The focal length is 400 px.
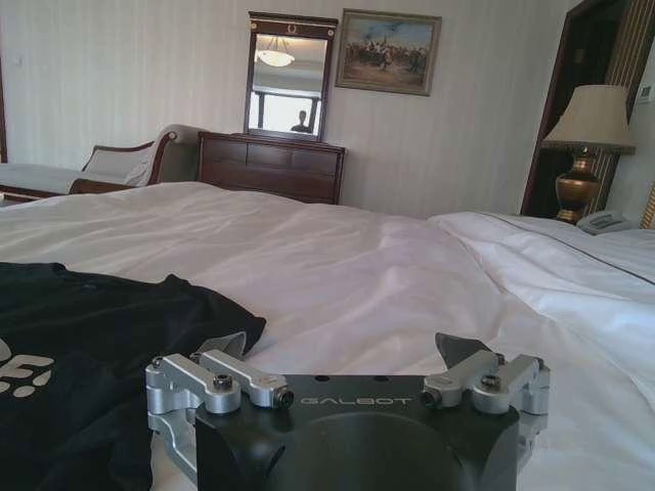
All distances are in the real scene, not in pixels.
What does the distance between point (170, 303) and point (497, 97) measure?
3.544 meters

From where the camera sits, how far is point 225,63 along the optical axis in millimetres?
3487

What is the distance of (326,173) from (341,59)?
105.5cm

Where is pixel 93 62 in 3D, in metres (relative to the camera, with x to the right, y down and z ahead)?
(-2.078, -1.692, 3.598)

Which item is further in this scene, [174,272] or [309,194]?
[309,194]

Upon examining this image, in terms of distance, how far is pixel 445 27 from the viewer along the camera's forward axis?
3.248 metres

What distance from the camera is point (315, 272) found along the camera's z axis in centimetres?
69.4

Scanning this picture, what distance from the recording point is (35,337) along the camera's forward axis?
39.0cm

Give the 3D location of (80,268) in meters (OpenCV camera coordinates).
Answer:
(-0.356, 0.028, 0.584)

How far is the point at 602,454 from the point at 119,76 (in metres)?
4.253

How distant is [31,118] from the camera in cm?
376.6

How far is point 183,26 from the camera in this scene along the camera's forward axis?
3.453 m

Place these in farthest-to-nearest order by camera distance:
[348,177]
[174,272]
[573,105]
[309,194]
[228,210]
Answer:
[348,177] > [309,194] > [573,105] > [228,210] > [174,272]

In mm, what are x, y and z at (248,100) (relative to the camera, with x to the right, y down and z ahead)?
(-651, -1294, 3481)

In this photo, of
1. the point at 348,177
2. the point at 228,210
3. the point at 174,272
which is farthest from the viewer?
the point at 348,177

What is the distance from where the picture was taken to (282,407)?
130 millimetres

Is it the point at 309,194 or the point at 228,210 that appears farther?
the point at 309,194

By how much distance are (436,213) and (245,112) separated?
1.918 m

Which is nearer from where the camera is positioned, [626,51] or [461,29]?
[626,51]

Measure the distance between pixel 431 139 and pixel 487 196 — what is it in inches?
27.78

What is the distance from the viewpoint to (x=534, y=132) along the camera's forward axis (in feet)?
10.995

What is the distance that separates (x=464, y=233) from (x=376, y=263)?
556 mm

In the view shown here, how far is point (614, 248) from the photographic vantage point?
0.822 metres
